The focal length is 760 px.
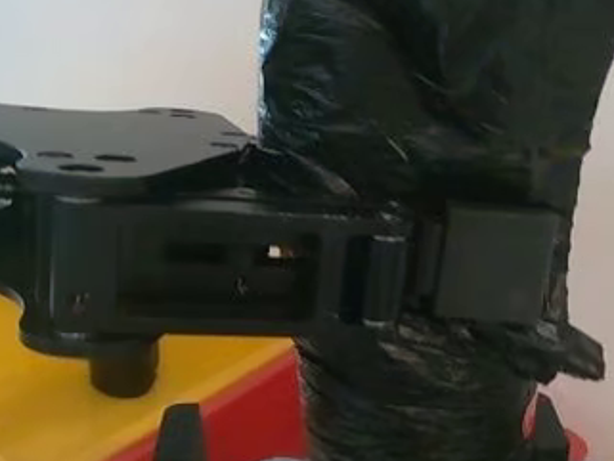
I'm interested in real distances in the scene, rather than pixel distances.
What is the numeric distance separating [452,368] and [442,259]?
2.1 centimetres

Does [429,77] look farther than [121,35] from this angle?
No

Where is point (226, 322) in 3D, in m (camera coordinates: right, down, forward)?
(-0.012, 0.014, 0.112)

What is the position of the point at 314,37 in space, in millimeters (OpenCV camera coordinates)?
(1, -27, 108)

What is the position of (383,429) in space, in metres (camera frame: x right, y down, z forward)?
(0.013, 0.035, 0.131)

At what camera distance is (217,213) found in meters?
0.107

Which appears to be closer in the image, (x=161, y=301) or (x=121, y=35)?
(x=161, y=301)

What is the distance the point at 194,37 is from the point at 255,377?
0.275 m

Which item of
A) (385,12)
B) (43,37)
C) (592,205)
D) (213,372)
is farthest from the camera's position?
(43,37)

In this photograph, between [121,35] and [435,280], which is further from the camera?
[121,35]

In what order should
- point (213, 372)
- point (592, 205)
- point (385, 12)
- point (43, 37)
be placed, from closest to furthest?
point (385, 12), point (592, 205), point (213, 372), point (43, 37)

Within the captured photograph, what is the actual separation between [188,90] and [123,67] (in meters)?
0.080

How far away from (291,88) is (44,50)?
0.656 meters

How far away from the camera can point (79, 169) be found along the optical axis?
0.109m

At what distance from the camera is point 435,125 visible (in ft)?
0.357

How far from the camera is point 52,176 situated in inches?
4.10

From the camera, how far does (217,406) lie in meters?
0.401

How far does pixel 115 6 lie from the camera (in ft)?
2.031

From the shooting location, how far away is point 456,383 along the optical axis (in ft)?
0.407

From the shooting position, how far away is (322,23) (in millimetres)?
107

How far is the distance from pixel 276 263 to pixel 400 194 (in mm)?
21

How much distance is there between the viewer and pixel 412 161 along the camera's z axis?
0.365 ft
